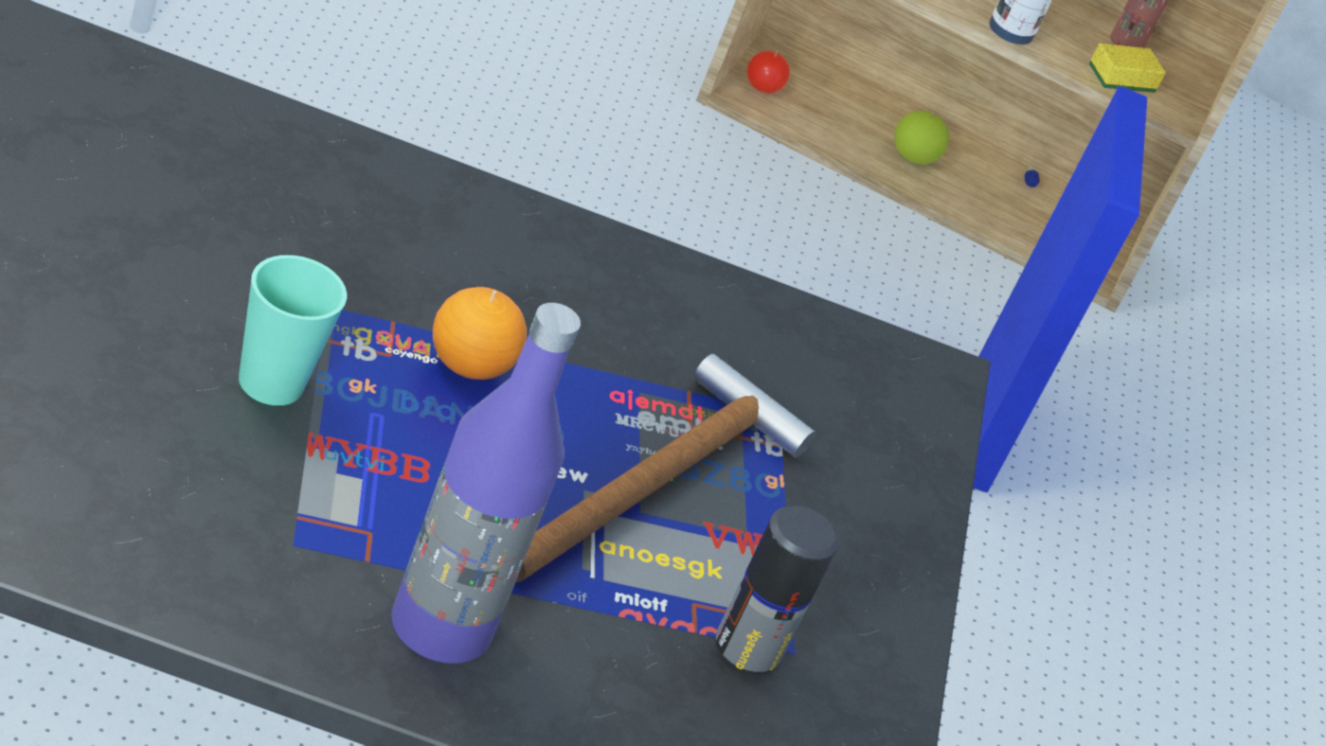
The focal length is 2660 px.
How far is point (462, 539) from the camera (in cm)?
183.0
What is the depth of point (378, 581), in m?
1.95
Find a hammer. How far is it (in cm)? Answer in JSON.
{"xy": [673, 459], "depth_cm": 211.0}
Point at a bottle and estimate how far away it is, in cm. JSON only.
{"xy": [488, 503], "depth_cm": 180.5}
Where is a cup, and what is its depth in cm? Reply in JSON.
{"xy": [287, 326], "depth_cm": 198.6}
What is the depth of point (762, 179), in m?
3.83
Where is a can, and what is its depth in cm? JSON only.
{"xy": [776, 589], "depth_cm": 193.4}
